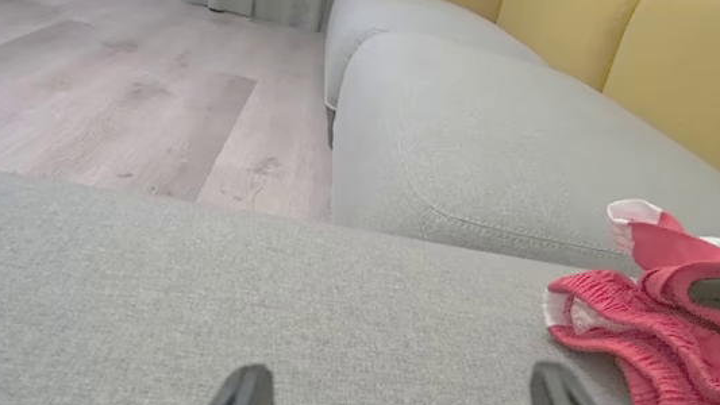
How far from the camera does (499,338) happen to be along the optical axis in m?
0.309

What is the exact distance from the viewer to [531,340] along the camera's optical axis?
12.30 inches

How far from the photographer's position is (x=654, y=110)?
1392 millimetres

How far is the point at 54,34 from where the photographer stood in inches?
93.16

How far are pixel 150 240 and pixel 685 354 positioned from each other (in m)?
0.259

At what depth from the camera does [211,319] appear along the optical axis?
28.0 cm

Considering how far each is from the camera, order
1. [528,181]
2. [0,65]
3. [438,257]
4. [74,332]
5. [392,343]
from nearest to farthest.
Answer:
1. [74,332]
2. [392,343]
3. [438,257]
4. [528,181]
5. [0,65]

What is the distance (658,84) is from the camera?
55.59 inches

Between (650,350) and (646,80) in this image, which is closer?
(650,350)

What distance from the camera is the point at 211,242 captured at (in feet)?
1.180

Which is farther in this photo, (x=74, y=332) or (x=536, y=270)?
(x=536, y=270)

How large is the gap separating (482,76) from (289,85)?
4.457 feet

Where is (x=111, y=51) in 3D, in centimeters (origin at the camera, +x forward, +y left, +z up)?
(231.1, 80.4, 47.5)

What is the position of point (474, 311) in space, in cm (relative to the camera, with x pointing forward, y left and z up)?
(33.4, -5.9, -5.6)

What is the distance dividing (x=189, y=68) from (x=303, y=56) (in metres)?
0.753

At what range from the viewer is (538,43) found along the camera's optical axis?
7.273 feet

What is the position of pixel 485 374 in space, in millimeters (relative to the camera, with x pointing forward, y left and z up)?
(276, -54, -74)

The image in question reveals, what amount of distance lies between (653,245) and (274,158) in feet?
4.765

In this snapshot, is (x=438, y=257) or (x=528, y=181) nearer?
(x=438, y=257)

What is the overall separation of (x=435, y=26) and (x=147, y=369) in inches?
67.92

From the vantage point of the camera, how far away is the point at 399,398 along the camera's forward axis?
249 millimetres

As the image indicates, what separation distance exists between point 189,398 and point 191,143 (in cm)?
147.4

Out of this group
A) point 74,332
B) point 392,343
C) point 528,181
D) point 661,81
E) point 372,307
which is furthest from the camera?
point 661,81
